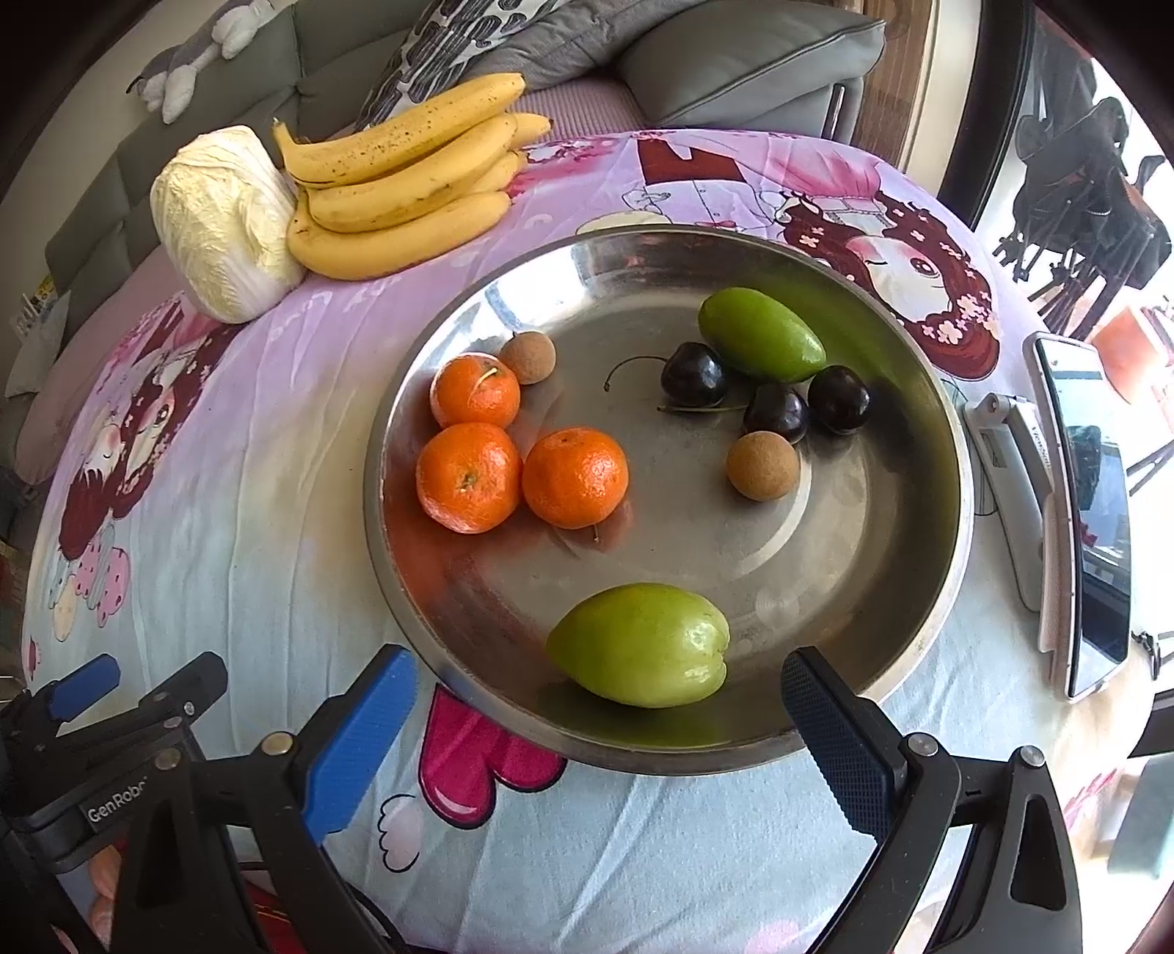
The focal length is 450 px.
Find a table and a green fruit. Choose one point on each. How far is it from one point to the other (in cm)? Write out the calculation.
Table: at (221, 529), depth ~ 18.5 cm
Green fruit: at (640, 644), depth ~ 11.7 cm
Gap across the image ~ 22.0 cm
Depth gap = 18.5 - 11.7 = 6.8 cm
Distance = sqrt(gap across the image**2 + depth gap**2) = sqrt(22.0**2 + 6.8**2) = 23.0 cm
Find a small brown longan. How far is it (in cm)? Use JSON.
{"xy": [527, 357], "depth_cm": 18.0}
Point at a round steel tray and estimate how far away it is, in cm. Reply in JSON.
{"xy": [918, 588], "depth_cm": 12.1}
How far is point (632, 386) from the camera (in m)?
0.190
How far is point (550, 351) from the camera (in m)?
0.186
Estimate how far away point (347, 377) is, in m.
0.213
